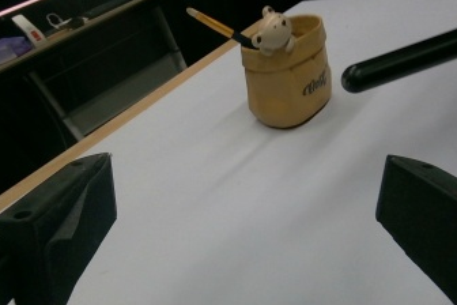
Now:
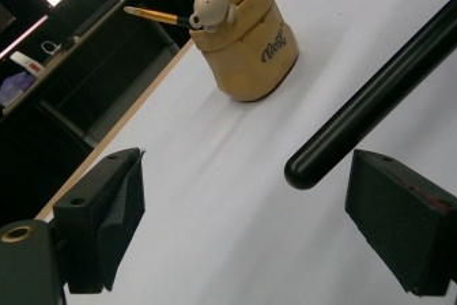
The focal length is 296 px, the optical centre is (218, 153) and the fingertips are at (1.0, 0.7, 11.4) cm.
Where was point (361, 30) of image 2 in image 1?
[393, 91]
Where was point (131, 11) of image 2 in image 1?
[192, 14]
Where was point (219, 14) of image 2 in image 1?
[280, 40]
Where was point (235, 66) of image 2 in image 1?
[277, 91]
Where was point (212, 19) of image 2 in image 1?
[273, 44]
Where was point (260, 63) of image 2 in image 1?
[300, 95]
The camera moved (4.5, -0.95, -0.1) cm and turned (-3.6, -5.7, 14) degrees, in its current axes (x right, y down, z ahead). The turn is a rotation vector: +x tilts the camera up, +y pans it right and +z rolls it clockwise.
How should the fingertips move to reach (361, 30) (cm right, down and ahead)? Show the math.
Match in image 1: (393, 91)
Lens distortion: small
Without the rotation = (393, 91) rotated by (3.6, 5.7, -14) degrees = (414, 19)
Disparity in x = 414 − 361 = 53 px
Pixels from centre = 414 − 218 = 196 px
Depth = (focal length × move right − pixels from centre × move ahead) ÷ disparity = (296 × 4.5 − 196 × (-0.1)) ÷ 53 = (1332 − (-19.6)) ÷ 53 = 1351.6 ÷ 53 = 25.5 cm
Right of the camera = (x − centre x) × depth ÷ focal length = (361 − 218) × 25.5 ÷ 296 = 12.3 cm
Down from the camera = (y − centre y) × depth ÷ focal length = (30 − 153) × 25.5 ÷ 296 = -10.6 cm
Offset = (right, down, depth) − fingertips = (12.3, -10.6, 25.5) − (1.0, 0.7, 11.4) = (11.3, -11.3, 14.1) cm
Between the fingers? no
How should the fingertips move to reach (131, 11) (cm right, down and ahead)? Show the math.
Match in image 1: (192, 14)
Lens distortion: small
Without the rotation = (192, 14) rotated by (3.6, 5.7, -14) degrees = (185, -1)
Disparity in x = 185 − 131 = 54 px
Pixels from centre = 185 − 218 = -33 px
Depth = (focal length × move right − pixels from centre × move ahead) ÷ disparity = (296 × 4.5 − (-33) × (-0.1)) ÷ 54 = (1332 − 3.3) ÷ 54 = 1328.7 ÷ 54 = 24.6 cm
Right of the camera = (x − centre x) × depth ÷ focal length = (131 − 218) × 24.6 ÷ 296 = -7.2 cm
Down from the camera = (y − centre y) × depth ÷ focal length = (11 − 153) × 24.6 ÷ 296 = -11.8 cm
Offset = (right, down, depth) − fingertips = (-7.2, -11.8, 24.6) − (1.0, 0.7, 11.4) = (-8.2, -12.5, 13.2) cm
Between the fingers? no
